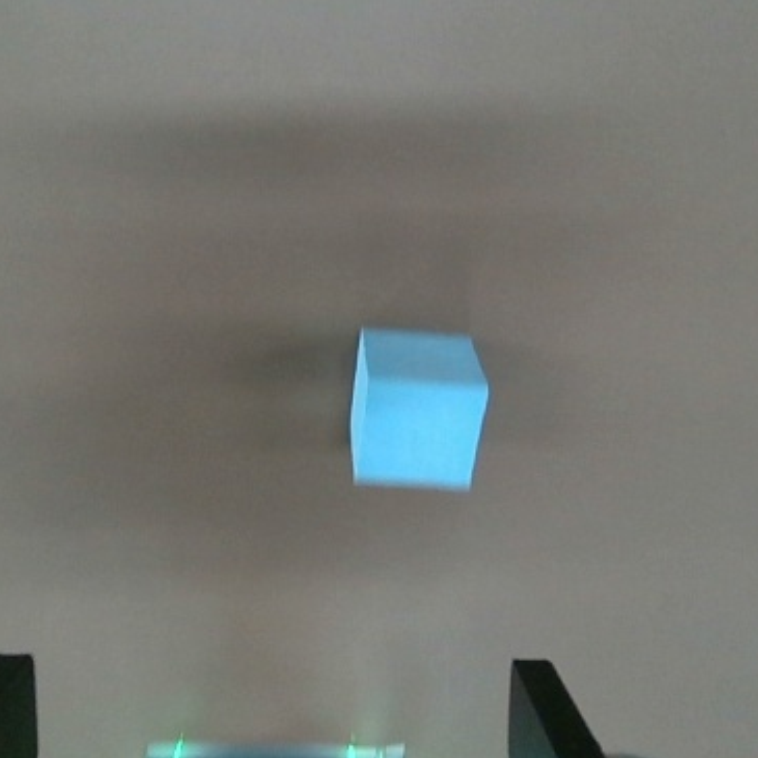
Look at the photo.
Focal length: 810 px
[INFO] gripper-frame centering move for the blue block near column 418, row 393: 0.055 metres to the right; 0.030 metres up.
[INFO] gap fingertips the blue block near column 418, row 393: 0.247 metres.
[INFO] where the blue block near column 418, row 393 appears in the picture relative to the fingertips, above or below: Above.
